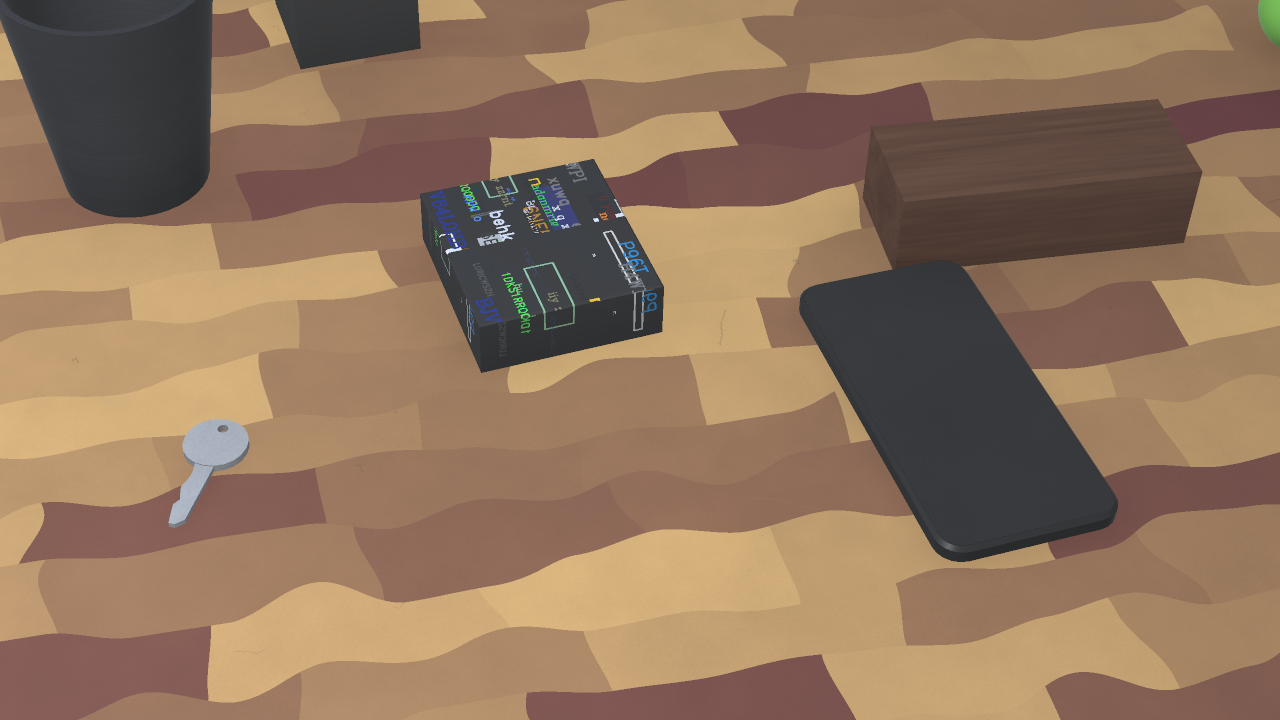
Please verify whether the lens is less than 0.66 meters from the block at pixel (1030, 184). Answer yes or no. -> no
is the phone at pixel (956, 411) closer than 2 meters to the camera
Answer yes or no. -> yes
At what distance from the camera does the key at pixel (207, 460) appear? (Unit: meters) -> 0.760 meters
the depth at the box at pixel (540, 265)? (Unit: meters) -> 0.809 meters
Find the depth of point (162, 102). (Unit: meters) -> 0.824 meters
Could you work out the distance between the phone at pixel (956, 411) and the block at pixel (1030, 184)? (Unit: meters) -> 0.111 meters
